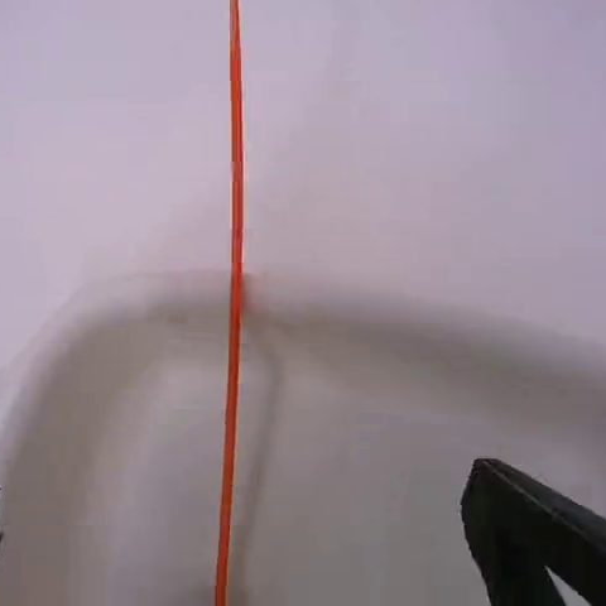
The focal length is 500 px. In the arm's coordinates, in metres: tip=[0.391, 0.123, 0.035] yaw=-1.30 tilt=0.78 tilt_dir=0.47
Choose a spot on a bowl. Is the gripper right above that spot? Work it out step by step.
Bowl: at (392, 417)
Where the gripper would land: (273, 481)
Gap right in the image ≈ 0.037 m
Gap up in the image ≈ 0.019 m
Image right, in the arm's axes = (cos(yaw), sin(yaw)) = (cos(-1.30), sin(-1.30)) = (0.267, -0.964)
Image up, in the arm's axes = (-sin(yaw), cos(yaw)) = (0.964, 0.267)
Move = gap right × image right + gap up × image up = 0.037 × (0.267, -0.964) + 0.019 × (0.964, 0.267) = (0.028, -0.031) m
New position = tip + move = (0.391, 0.123) + (0.028, -0.031) = (0.419, 0.092) m
Length of the move = √(0.028² + (-0.031)²) = 0.042 m
Lined up (within 0.02 m)? 0.042 ≥ 0.02, so no
